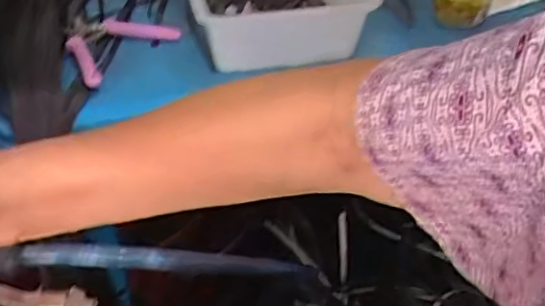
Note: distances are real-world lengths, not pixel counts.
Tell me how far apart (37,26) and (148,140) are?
19.17 inches

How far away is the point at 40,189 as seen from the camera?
1.156 ft

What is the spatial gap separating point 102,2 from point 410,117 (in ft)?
2.042

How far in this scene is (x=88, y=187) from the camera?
0.358m

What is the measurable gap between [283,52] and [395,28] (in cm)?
19.8

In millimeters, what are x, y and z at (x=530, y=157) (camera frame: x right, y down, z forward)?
(106, 2, 262)

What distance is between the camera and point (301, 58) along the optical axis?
0.722 m

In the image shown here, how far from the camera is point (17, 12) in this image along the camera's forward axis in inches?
30.76

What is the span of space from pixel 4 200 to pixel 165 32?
448mm

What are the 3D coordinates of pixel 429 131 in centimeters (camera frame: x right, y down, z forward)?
(7.6, -1.0, 30.4)

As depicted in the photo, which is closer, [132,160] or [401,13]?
[132,160]

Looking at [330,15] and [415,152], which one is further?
[330,15]

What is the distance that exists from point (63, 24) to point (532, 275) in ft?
2.121

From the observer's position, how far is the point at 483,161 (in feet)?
0.938

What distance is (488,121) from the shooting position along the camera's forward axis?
270 millimetres

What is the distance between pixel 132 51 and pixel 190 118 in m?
0.403

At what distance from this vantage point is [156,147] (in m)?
0.360

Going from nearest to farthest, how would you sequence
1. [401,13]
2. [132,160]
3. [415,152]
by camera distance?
1. [415,152]
2. [132,160]
3. [401,13]

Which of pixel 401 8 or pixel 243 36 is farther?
pixel 401 8

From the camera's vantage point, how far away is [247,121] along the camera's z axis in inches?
14.85

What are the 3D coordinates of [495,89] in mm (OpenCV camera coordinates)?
(94, -27, 267)

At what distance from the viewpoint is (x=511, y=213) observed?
31.6 cm

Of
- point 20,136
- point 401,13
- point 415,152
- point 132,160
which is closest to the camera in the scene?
point 415,152
